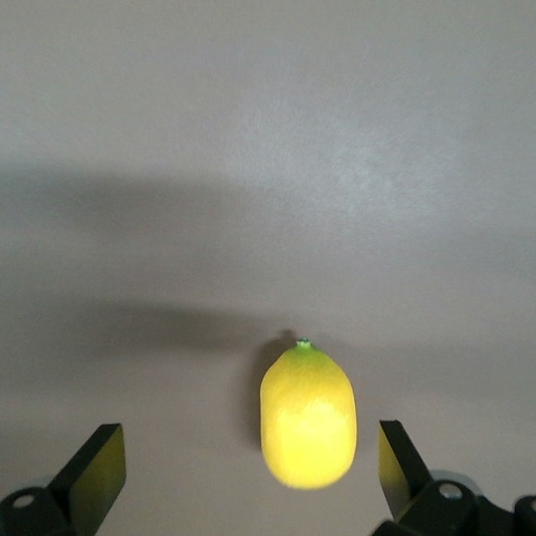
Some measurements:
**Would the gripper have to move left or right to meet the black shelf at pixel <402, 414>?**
There isn't a black shelf in this view.

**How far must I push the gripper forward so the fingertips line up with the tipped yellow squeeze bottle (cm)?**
I don't see any tipped yellow squeeze bottle in this image.

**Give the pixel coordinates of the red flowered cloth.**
I'd need a view that shows the red flowered cloth, and this one doesn't.

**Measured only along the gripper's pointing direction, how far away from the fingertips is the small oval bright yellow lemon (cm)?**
6.8 cm

